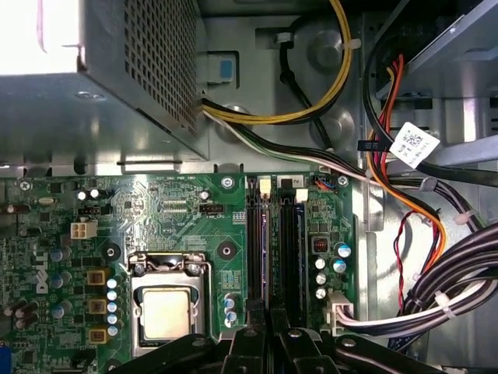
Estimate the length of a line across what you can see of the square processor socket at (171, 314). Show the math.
Physical size ≈ 3.0 cm
Edges: (142, 314), (190, 314)
Apparent size = 190 - 142 = 48 px
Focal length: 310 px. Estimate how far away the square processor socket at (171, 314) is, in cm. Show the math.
Distance from the camera = focal length × physical size / apparent size = 310 × 3.0 / 48 = 19.4 cm
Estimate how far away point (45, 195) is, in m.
0.200
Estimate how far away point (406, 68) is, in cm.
15.9
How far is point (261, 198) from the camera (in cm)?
18.8
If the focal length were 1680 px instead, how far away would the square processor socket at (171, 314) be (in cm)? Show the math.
Distance from the camera = focal length × physical size / apparent size = 1680 × 3.0 / 48 = 105.0 cm
